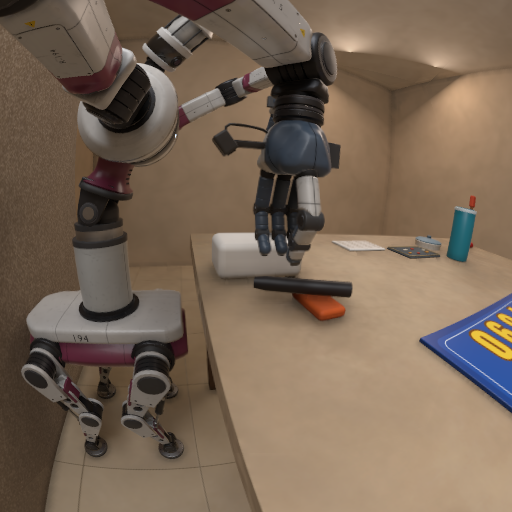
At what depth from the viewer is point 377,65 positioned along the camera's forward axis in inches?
83.64

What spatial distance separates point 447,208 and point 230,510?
3139mm

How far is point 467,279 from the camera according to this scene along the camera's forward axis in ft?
1.959

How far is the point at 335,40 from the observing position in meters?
1.806

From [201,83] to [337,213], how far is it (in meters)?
2.217

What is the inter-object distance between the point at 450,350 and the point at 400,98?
3.722 meters

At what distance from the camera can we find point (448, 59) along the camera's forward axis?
145.7 cm

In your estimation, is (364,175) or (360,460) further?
(364,175)

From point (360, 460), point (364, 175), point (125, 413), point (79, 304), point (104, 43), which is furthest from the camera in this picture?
point (364, 175)

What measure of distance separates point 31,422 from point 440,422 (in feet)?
3.472

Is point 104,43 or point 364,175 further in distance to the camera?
point 364,175

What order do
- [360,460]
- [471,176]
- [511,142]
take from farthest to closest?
[471,176]
[511,142]
[360,460]

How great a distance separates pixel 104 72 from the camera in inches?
8.17

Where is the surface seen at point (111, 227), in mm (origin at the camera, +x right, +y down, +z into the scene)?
(-367, -72, 564)

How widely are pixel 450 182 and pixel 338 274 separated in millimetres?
2666

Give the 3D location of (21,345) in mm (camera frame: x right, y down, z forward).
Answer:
(-780, 298, 539)

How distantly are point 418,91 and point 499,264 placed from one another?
9.119ft

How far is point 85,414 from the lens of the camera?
514 millimetres

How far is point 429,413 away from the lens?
0.185 meters

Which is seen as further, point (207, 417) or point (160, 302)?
point (207, 417)

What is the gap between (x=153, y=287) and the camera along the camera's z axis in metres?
2.082

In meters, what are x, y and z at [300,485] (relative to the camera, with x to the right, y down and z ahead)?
(0.034, 0.173, 0.132)

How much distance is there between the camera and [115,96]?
29.3 centimetres
